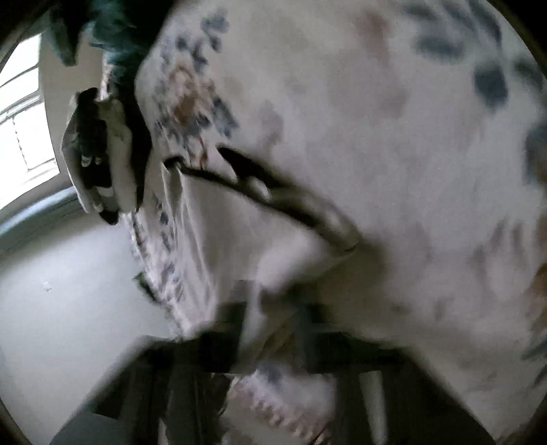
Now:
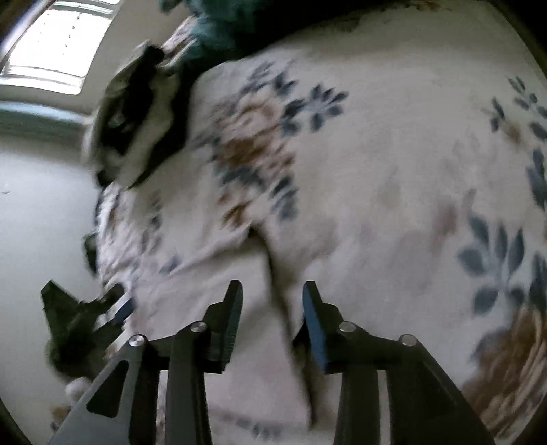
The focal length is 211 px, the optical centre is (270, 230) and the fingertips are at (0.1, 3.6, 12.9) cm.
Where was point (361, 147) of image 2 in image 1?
[256, 29]
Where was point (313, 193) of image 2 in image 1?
[240, 95]
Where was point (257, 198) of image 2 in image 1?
[209, 133]
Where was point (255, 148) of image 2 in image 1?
[189, 99]
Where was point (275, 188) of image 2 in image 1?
[215, 116]
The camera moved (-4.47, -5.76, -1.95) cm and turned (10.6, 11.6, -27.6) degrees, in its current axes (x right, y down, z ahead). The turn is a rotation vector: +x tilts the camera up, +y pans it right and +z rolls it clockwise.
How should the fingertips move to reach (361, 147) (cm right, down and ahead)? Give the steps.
Same point in image 1: (256, 29)
Lens distortion: too large to triangulate
Depth ≈ 15.6 cm
Right of the camera ≈ 7.7 cm
Down from the camera ≈ -7.0 cm
Offset = (right, down, depth) - fingertips = (7.7, -7.0, 15.6) - (0.1, 3.6, 12.9) = (7.6, -10.6, 2.7) cm
Would closing now pinch that exact spot? no
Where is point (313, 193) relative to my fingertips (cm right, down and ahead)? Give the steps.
Same point in image 1: (240, 95)
Lens distortion: too large to triangulate
Depth ≈ 18.1 cm
Right of the camera = (x - centre x) * depth / focal length = (313 - 270) * 18.1 / 211 = 3.7 cm
Down from the camera = (y - centre y) * depth / focal length = (193 - 230) * 18.1 / 211 = -3.2 cm
Offset = (right, down, depth) - fingertips = (3.7, -3.2, 18.1) - (0.1, 3.6, 12.9) = (3.6, -6.8, 5.2) cm
Would closing now pinch that exact spot? no
